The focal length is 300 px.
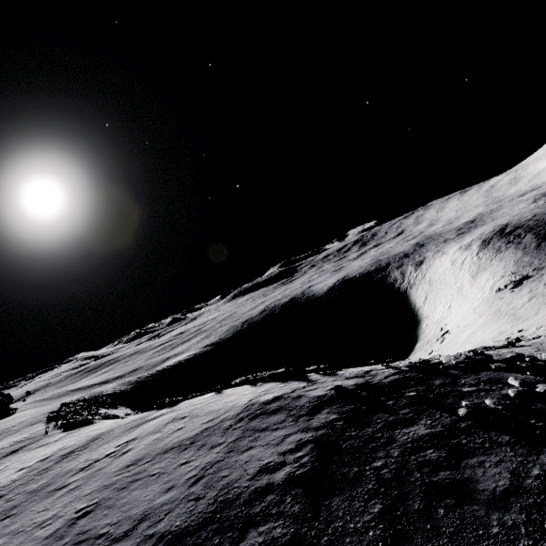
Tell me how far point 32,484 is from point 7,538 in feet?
20.5

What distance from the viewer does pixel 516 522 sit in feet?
24.3

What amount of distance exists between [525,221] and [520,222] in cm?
115

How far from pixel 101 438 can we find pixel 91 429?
6711 mm

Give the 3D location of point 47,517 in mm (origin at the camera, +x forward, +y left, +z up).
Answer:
(12690, 9612, -10387)

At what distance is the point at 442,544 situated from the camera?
727 cm

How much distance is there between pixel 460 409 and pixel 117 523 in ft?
44.1

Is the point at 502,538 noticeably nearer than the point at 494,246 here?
Yes

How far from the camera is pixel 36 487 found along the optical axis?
16739 millimetres

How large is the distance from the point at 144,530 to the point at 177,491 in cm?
152

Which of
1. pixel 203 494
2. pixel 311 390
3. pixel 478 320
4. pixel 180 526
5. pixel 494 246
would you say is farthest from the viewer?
pixel 494 246

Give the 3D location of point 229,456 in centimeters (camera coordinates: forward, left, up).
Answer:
(1245, 181, -754)

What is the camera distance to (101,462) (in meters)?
16.4

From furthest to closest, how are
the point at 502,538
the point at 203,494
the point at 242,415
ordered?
the point at 242,415 > the point at 203,494 > the point at 502,538

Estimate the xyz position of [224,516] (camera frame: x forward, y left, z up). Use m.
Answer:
(9.49, 1.55, -7.61)

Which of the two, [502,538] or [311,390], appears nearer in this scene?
[502,538]

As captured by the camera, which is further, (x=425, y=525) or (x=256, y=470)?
(x=256, y=470)

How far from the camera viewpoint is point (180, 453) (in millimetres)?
14004

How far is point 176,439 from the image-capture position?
15.7 meters

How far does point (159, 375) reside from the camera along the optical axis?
77.1 meters

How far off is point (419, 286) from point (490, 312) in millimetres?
28021

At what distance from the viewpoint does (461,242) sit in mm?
75751

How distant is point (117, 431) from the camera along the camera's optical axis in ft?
69.0
